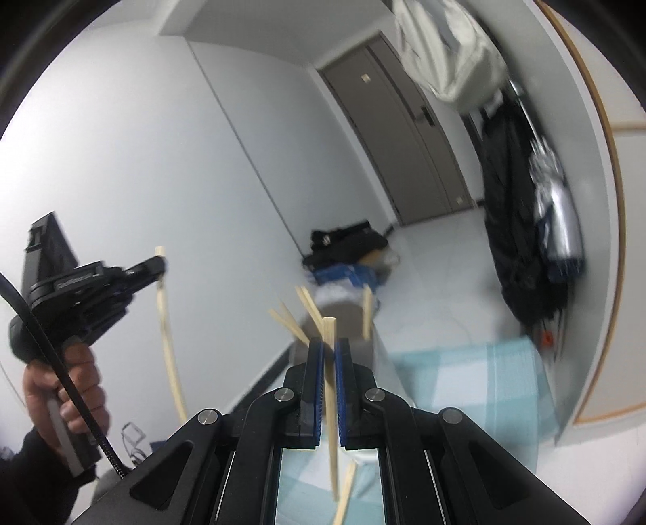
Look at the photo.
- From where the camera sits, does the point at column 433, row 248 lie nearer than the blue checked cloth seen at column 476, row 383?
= no
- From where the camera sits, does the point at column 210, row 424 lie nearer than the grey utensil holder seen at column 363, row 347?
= yes
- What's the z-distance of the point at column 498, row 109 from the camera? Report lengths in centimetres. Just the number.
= 29.3
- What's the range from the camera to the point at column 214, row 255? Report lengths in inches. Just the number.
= 43.9
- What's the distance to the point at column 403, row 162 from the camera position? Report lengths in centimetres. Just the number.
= 223.9
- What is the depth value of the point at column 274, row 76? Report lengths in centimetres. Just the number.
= 162.4
